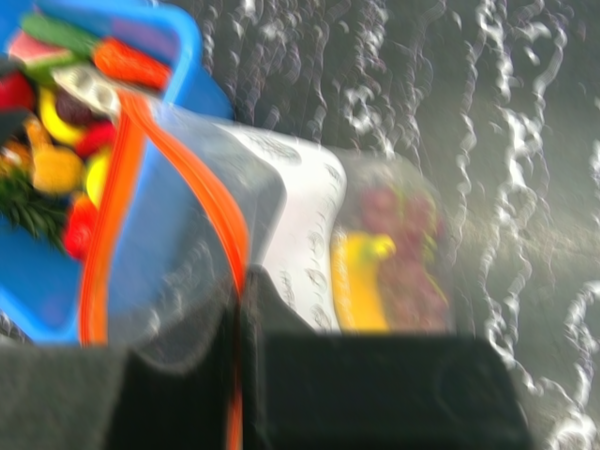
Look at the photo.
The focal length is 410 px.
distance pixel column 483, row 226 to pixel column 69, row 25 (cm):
46.3
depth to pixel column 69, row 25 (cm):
42.1
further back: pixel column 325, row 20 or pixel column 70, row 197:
pixel column 70, row 197
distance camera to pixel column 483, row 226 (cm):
33.9
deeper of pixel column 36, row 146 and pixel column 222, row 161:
pixel column 36, row 146
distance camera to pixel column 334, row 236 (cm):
18.6
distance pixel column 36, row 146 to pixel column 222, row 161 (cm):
44.3
